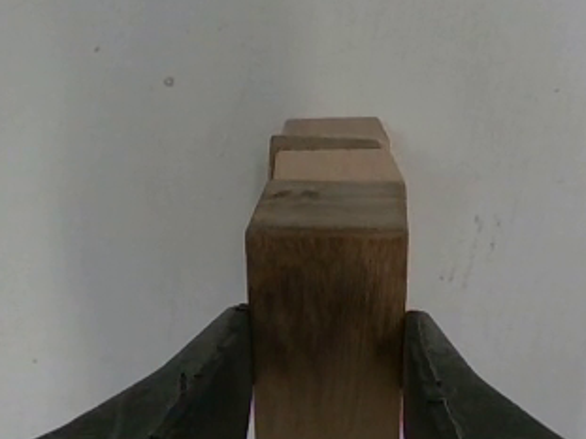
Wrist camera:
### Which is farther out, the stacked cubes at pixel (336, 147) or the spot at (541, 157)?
spot at (541, 157)

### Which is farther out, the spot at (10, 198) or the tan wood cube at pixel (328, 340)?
spot at (10, 198)

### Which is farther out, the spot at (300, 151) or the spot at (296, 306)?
spot at (300, 151)

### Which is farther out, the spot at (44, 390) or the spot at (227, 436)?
spot at (44, 390)

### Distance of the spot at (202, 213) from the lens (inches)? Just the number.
10

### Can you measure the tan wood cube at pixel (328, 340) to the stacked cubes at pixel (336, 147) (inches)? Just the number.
3

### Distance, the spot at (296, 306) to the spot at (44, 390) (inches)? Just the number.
6

